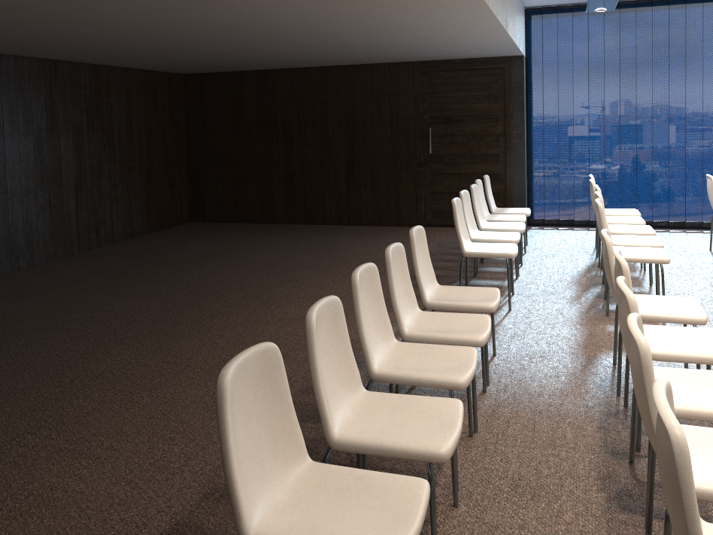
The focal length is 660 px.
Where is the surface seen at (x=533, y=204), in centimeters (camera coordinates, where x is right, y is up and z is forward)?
(256, 91, 950)

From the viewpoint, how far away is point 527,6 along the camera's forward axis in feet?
29.0

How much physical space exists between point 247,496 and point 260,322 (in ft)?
11.5

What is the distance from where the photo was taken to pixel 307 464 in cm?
227

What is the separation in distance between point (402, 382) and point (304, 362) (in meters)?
1.63

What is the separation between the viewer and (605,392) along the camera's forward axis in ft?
12.9

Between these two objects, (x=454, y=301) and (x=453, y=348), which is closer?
(x=453, y=348)

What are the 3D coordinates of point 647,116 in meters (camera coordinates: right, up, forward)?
(3.99, 2.05, 8.79)

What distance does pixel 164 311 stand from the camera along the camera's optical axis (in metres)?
5.85

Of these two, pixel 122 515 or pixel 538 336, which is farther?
pixel 538 336

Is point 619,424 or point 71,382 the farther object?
point 71,382

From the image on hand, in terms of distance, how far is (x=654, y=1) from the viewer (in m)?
8.40

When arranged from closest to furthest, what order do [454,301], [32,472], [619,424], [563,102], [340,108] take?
1. [32,472]
2. [619,424]
3. [454,301]
4. [563,102]
5. [340,108]

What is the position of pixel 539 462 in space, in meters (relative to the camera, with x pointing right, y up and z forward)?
(0.84, -0.88, 3.21)

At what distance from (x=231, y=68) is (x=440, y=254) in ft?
14.6

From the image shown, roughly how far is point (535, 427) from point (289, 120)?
7.53m

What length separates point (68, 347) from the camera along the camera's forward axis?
4.99m

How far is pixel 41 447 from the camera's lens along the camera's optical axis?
350 centimetres

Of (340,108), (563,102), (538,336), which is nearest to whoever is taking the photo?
(538,336)

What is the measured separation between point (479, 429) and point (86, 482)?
1.89 metres

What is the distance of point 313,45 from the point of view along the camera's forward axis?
711 cm

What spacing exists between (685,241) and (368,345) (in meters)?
6.55

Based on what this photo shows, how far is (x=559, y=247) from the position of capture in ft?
26.4
